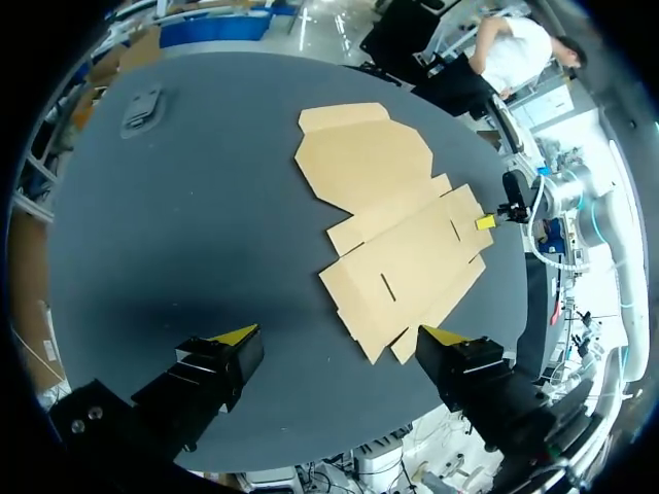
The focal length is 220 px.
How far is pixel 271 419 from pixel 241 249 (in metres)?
0.210

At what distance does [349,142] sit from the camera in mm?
302

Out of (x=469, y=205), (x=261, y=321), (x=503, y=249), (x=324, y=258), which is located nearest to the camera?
(x=261, y=321)

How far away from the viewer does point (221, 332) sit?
199 millimetres

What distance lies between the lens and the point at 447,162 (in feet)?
1.336

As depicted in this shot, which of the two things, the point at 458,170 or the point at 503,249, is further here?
the point at 503,249

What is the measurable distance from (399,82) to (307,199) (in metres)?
1.933

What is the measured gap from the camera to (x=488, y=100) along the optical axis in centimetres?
93.2

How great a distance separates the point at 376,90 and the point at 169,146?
402 mm

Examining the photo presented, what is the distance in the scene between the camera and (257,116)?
24.8cm

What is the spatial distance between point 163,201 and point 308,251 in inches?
7.55

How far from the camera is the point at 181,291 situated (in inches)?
7.35

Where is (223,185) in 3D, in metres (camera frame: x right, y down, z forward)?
(-0.135, -0.081, 0.221)

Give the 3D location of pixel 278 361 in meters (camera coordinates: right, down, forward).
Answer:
(-0.069, 0.122, 0.218)

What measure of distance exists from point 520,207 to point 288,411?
1.768 feet

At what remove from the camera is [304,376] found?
227 mm

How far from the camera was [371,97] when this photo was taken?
0.346m

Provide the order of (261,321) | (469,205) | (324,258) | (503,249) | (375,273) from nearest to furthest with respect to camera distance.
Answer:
(261,321) < (324,258) < (375,273) < (469,205) < (503,249)

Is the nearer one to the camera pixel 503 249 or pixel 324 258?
pixel 324 258

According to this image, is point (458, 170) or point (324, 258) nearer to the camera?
point (324, 258)

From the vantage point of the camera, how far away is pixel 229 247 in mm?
216

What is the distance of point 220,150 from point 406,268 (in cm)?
30.3

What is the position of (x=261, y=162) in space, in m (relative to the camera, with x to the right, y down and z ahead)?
(-0.098, -0.116, 0.243)
